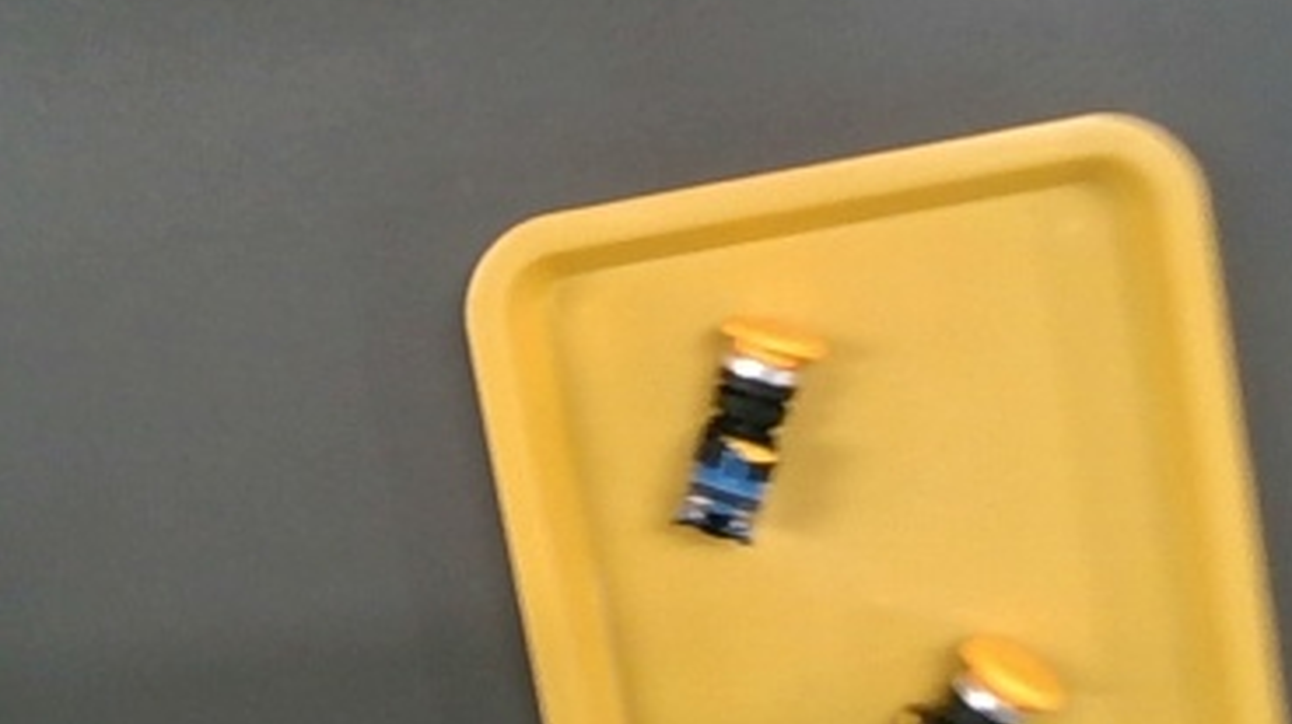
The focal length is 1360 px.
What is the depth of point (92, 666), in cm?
56.5
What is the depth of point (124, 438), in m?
0.55
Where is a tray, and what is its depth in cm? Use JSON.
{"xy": [1010, 449], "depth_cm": 51.3}
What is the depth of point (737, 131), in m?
0.51
